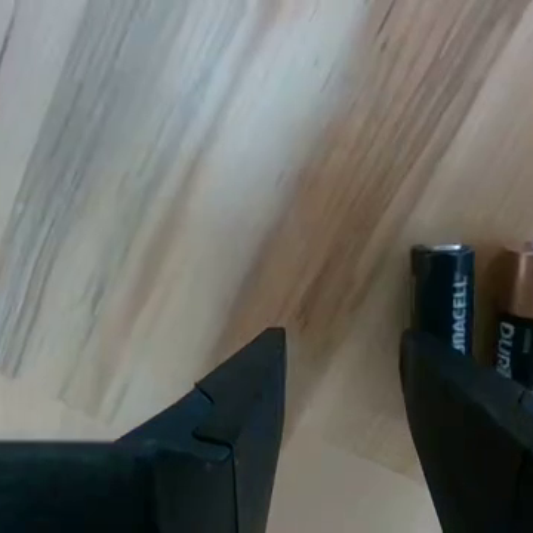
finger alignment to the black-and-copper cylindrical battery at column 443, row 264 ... Right by 2.1 centimeters; up by 2.0 centimeters.
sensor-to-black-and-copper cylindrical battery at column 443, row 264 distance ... 10.7 centimeters.
